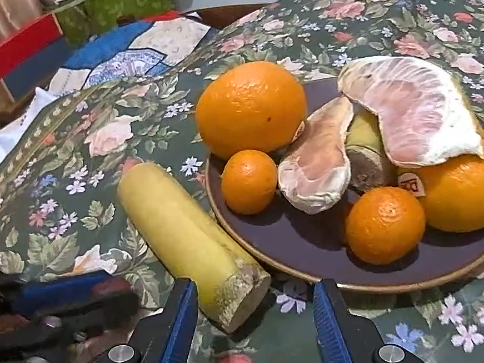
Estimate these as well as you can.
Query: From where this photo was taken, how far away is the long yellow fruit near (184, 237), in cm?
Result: 16.0 cm
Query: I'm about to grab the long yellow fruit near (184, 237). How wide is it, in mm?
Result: 33 mm
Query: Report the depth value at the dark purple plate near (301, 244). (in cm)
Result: 17.2 cm
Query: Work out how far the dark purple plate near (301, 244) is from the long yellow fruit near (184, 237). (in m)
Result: 0.058 m
